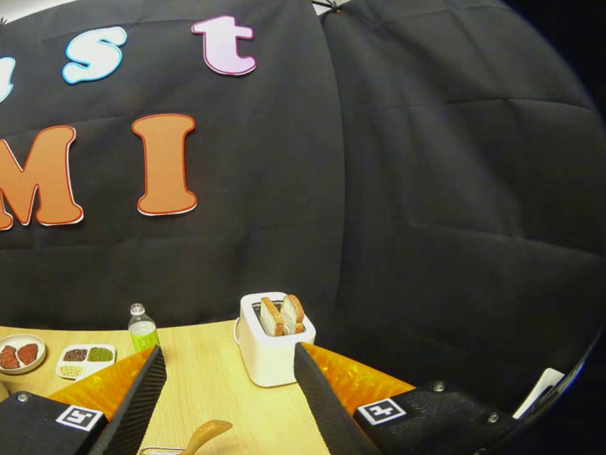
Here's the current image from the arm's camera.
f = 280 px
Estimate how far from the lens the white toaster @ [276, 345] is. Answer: Estimated at 0.429m.
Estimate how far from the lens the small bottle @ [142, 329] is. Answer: Estimated at 0.440m.
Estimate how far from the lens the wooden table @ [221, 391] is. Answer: Estimated at 0.439m.
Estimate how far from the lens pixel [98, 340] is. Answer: Estimated at 0.532m.
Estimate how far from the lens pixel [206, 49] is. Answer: Estimated at 0.605m.
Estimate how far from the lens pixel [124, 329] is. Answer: Estimated at 0.661m.
